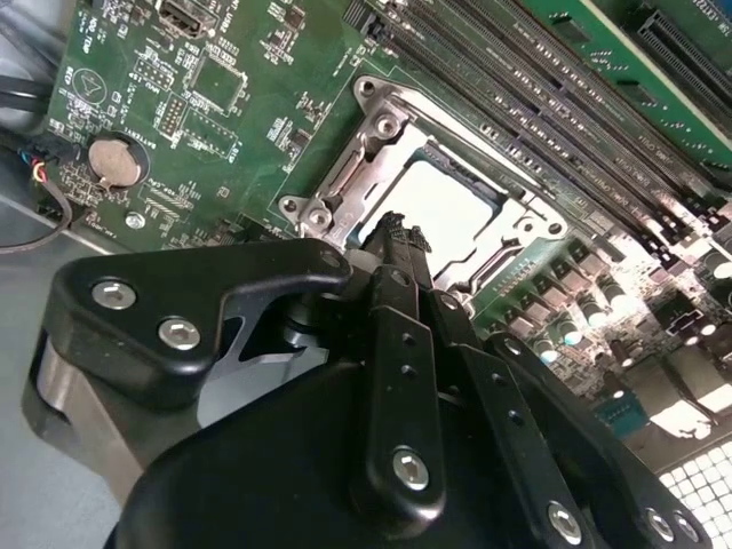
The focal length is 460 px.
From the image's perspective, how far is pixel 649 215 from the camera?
0.578 feet

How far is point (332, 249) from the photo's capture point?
0.12 meters

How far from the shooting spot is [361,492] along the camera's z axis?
0.198 feet

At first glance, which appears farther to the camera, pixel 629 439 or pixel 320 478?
pixel 629 439

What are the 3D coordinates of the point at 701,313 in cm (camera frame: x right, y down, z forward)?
(14.4, 1.8, 19.1)

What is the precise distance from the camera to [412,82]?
15.8cm

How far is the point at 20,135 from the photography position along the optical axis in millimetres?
194

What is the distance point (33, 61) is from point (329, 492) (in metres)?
0.20

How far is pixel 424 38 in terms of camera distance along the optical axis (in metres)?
0.15

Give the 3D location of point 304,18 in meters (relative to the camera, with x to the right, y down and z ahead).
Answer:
(-0.020, -0.084, 0.149)

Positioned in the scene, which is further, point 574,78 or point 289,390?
point 574,78

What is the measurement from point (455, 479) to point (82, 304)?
6.3 centimetres

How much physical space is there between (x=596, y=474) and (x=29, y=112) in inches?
9.25

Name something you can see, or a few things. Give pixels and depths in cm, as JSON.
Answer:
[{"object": "cpu", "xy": [442, 199], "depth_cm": 17.3}]

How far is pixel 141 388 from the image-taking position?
0.220 ft

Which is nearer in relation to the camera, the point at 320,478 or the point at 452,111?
the point at 320,478

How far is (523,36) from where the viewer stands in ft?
0.48
